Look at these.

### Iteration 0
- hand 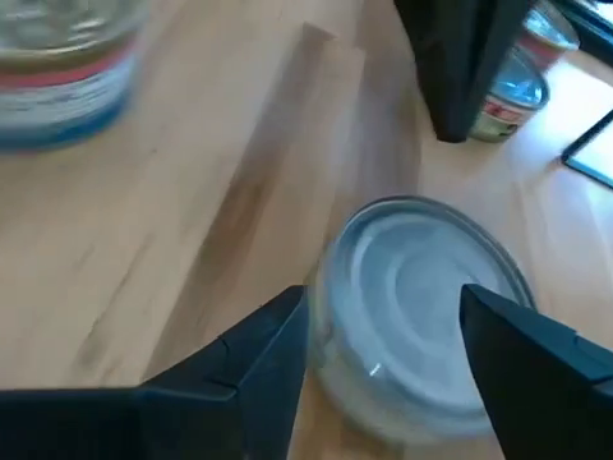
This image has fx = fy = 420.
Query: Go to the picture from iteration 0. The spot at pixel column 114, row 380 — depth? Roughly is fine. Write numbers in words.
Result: Five inches.

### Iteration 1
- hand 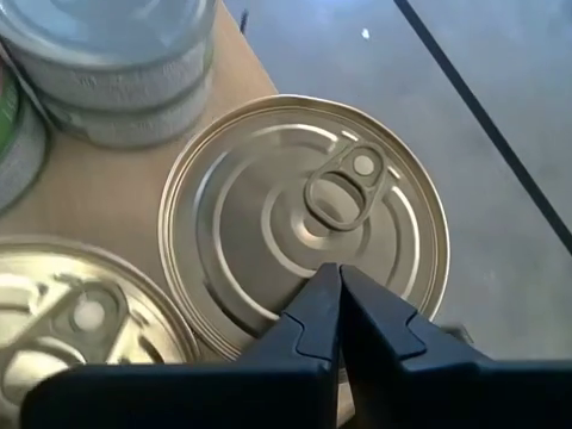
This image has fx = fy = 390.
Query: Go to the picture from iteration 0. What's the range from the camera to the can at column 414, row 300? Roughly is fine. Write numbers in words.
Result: Five inches.
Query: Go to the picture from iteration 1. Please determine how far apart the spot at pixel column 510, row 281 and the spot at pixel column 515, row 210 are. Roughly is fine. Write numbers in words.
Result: Ten inches.
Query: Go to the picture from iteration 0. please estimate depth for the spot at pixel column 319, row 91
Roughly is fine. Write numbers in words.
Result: Nine inches.
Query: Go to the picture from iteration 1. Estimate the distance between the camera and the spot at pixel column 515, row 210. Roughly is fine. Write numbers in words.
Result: Fifty-two inches.
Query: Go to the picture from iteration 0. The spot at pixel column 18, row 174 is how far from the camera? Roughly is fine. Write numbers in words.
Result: Six inches.
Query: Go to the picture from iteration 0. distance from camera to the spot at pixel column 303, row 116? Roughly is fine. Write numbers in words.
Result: Eight inches.
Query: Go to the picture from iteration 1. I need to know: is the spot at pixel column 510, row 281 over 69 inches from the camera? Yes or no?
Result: No.
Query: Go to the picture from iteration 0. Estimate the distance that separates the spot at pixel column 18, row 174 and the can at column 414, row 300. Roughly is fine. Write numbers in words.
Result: Five inches.
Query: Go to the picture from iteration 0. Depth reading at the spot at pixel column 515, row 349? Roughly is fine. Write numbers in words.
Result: Three inches.
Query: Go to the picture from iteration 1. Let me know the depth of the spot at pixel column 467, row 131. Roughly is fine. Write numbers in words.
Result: Fifty-four inches.
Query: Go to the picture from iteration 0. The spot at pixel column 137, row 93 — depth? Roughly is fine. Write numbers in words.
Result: Seven inches.
